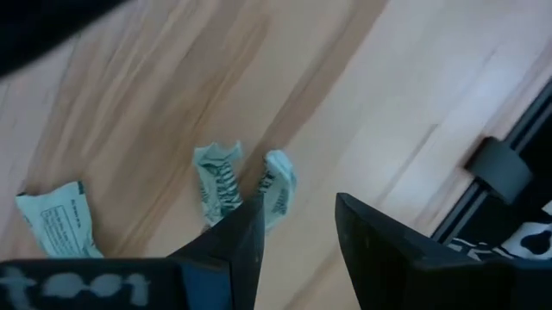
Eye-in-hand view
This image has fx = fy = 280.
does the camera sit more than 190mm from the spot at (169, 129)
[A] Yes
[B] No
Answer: B
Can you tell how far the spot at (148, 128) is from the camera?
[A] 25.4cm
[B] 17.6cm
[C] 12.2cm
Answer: C
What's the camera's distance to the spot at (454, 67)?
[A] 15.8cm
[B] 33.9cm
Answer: A
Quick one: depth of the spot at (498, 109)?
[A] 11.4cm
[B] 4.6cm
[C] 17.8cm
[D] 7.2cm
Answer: C
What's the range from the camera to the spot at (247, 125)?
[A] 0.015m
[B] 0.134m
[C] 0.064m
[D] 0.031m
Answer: B
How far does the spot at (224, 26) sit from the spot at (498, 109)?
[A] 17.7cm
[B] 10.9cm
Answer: A
